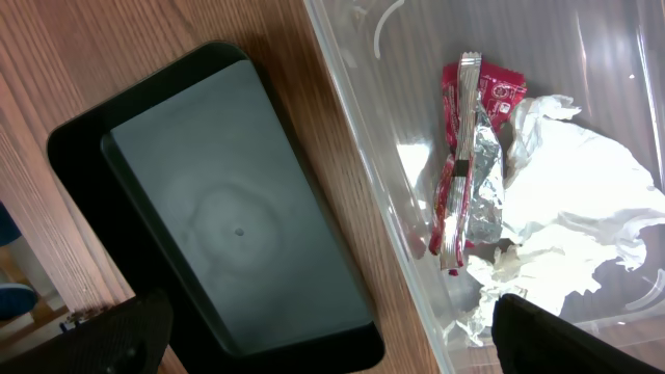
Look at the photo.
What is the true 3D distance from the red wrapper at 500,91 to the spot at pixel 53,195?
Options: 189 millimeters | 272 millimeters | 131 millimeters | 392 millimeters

392 millimeters

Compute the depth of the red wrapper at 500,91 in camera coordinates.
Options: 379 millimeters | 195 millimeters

195 millimeters

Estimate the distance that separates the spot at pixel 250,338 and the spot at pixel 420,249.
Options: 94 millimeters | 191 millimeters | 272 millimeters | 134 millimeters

191 millimeters

